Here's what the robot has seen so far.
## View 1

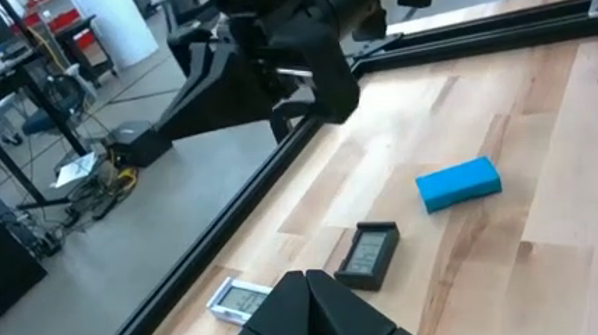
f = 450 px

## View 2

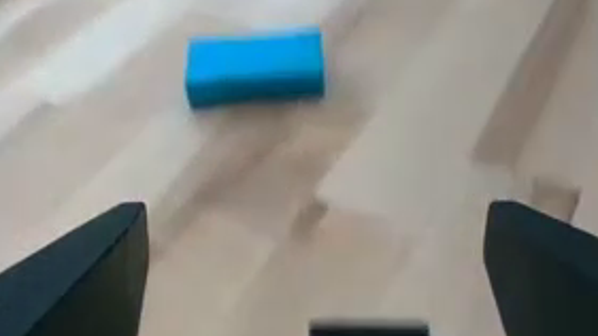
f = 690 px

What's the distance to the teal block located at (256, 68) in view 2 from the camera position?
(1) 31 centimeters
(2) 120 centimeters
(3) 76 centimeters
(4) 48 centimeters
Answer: 1
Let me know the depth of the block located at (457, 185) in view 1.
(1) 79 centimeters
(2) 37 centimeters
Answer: 2
